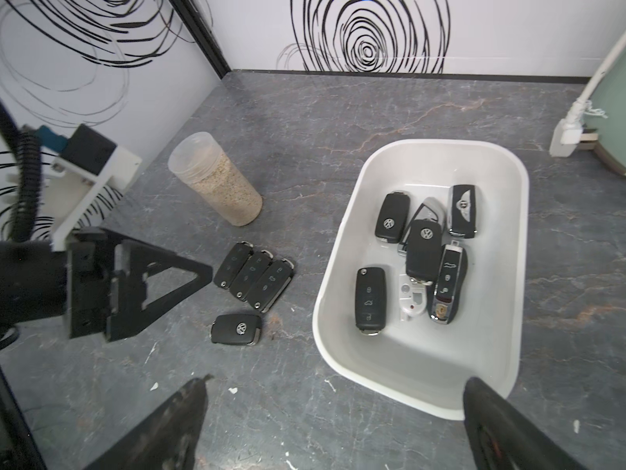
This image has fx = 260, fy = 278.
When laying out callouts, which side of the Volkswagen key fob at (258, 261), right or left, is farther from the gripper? left
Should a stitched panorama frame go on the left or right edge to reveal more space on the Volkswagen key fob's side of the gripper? left
